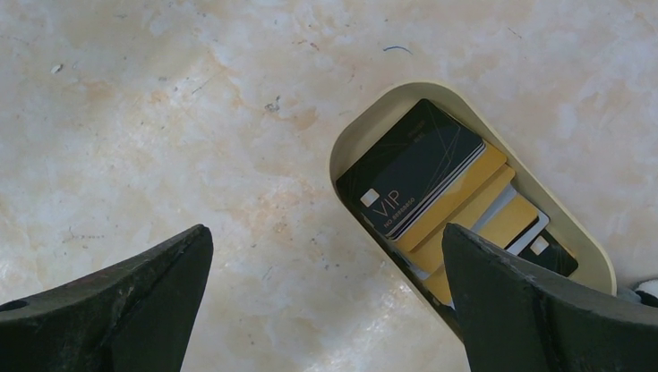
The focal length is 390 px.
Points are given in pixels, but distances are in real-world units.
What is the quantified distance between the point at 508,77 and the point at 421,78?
62 mm

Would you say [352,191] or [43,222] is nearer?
[352,191]

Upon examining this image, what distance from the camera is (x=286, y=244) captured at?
0.914 feet

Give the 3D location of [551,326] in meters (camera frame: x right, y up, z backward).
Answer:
(0.044, -0.028, -0.076)

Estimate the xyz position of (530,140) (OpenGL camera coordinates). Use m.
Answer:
(0.143, 0.032, -0.271)

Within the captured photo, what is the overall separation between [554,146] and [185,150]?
0.874 feet

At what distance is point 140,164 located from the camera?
0.289m

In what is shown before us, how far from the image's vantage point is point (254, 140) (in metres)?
0.284

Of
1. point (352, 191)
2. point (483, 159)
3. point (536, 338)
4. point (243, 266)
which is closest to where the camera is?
point (536, 338)

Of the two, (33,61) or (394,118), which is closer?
(394,118)

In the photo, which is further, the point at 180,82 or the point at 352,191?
the point at 180,82

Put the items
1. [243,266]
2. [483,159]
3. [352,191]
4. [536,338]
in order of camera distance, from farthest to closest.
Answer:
1. [243,266]
2. [352,191]
3. [483,159]
4. [536,338]

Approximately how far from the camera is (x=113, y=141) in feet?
0.957

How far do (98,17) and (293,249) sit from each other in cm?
23.4

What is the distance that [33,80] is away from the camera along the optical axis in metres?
0.299

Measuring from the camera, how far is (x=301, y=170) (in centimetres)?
28.1

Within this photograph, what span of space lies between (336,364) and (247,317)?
0.231 ft

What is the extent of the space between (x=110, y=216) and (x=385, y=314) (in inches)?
8.39

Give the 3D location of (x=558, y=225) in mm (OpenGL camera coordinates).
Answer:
(147, -25, -243)

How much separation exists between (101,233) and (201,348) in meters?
0.112

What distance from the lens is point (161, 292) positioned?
106mm

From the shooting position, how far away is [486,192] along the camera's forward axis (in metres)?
0.239

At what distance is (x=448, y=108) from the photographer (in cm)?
25.2
